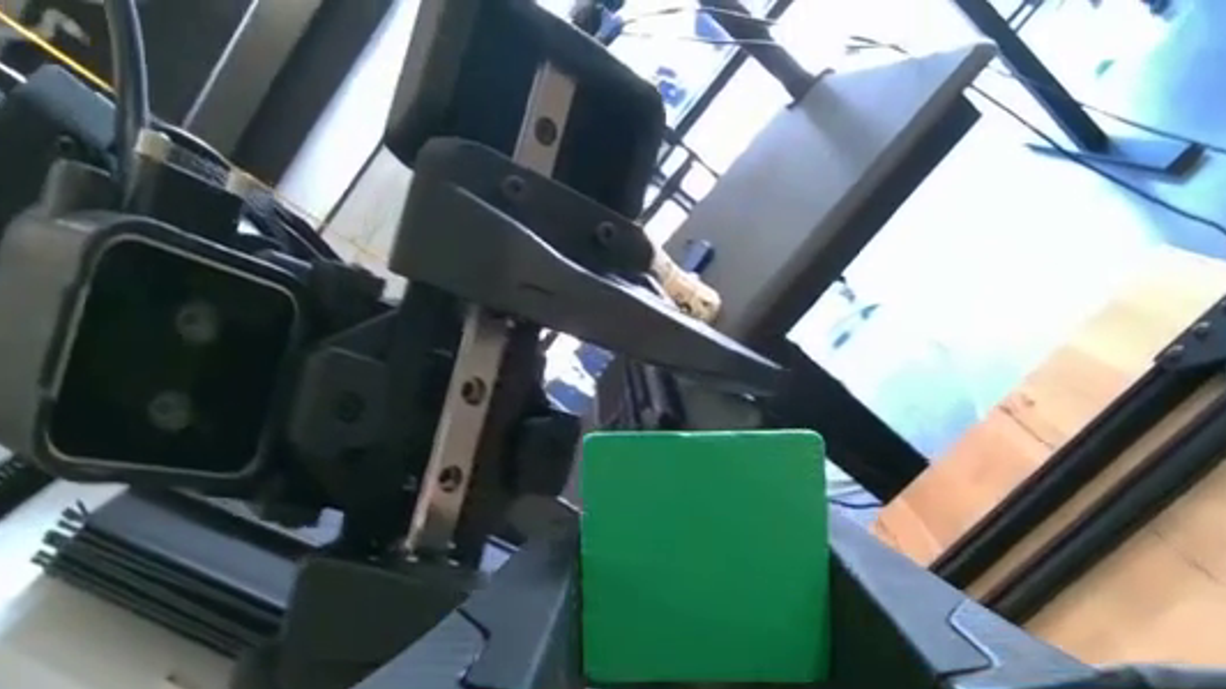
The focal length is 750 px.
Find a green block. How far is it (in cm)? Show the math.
Pixel: (706, 554)
Endpoints: (703, 434), (706, 681)
Size in the image = √((706 - 703)² + (681 - 434)²) = 247 px
Real size ≈ 3.0 cm
Depth = focal length · real size / size in the image = 750 · 3.0 / 247 = 9.1 cm
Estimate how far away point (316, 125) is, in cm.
284.2
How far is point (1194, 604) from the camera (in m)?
0.395
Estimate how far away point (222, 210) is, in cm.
15.6
